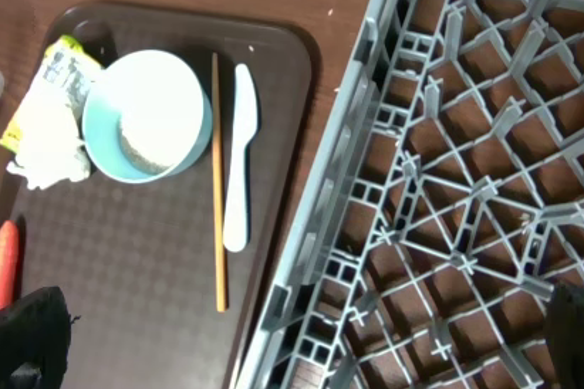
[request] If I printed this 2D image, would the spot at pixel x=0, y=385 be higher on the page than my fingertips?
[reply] No.
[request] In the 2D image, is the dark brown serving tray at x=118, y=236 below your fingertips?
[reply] No.
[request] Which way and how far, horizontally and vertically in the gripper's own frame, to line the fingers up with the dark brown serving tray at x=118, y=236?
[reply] Left by 18.6 cm / down by 18.3 cm.
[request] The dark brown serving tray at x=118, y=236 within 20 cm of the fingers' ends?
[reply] No.
